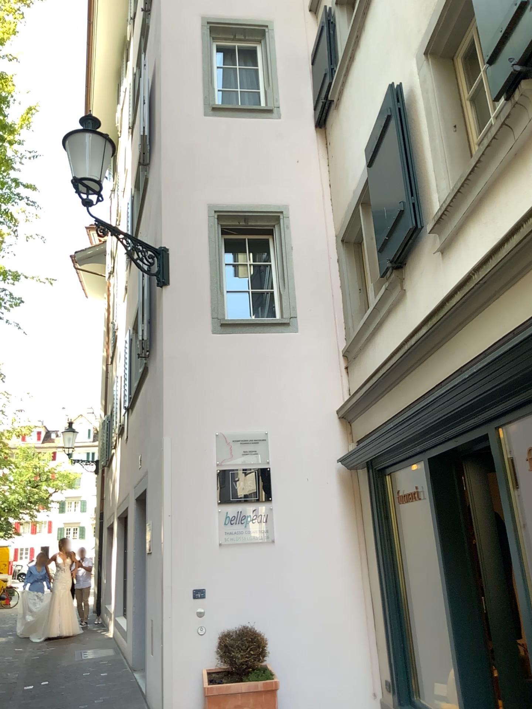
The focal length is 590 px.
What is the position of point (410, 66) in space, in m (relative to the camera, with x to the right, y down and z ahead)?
(0.97, -1.95, 4.02)

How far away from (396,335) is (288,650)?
2.61m

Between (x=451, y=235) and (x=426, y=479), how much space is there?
1.72 metres

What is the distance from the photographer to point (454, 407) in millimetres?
3068

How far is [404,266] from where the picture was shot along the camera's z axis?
13.5 ft

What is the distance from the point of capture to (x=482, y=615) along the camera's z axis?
12.3 feet

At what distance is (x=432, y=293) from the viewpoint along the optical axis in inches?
142

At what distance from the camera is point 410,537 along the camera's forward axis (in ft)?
15.1

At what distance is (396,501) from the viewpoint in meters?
4.67

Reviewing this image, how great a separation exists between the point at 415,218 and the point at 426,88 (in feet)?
2.88

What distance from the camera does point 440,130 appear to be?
145 inches

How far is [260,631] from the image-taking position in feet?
15.2

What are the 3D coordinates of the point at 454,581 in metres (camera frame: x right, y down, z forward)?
(1.21, 1.48, 3.82)

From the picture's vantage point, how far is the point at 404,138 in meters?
4.02

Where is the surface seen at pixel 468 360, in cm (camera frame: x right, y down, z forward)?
(99, 4, 291)
